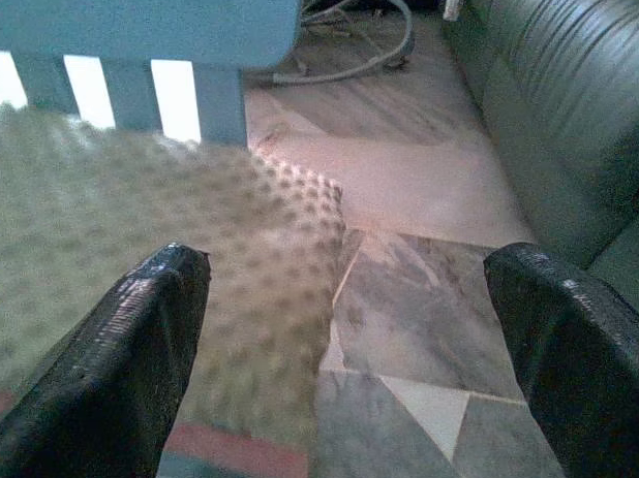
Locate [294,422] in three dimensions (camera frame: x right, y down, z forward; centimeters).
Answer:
(-1.4, 10.2, 23.5)

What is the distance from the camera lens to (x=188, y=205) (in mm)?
316

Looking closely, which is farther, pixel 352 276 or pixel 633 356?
pixel 352 276

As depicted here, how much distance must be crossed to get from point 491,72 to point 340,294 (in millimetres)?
578

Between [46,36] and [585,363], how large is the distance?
472 millimetres

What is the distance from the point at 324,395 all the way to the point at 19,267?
0.478 meters

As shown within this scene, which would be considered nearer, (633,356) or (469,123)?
(633,356)

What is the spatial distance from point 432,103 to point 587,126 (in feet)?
2.209

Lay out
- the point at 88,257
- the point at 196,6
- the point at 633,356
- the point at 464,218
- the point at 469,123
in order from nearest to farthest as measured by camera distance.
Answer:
the point at 633,356
the point at 88,257
the point at 196,6
the point at 464,218
the point at 469,123

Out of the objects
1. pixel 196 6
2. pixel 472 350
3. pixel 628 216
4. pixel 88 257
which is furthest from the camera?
pixel 472 350

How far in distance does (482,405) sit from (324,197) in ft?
1.510

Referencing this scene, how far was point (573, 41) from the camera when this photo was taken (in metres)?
0.592

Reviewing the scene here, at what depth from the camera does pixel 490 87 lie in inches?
35.81

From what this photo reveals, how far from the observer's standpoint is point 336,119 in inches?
44.39

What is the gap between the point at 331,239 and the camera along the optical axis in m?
0.320

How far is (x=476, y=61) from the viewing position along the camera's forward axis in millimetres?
990

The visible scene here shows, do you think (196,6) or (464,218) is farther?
(464,218)

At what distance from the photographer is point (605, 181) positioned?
53.5 cm

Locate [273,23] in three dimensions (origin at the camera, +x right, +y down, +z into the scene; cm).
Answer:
(-3.8, -18.1, 35.0)

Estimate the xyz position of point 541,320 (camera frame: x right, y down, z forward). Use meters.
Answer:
(0.042, 0.015, 0.079)

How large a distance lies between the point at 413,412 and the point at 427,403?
2.8cm

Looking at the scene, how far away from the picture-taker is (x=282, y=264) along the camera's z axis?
0.926ft

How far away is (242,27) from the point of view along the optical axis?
0.355m
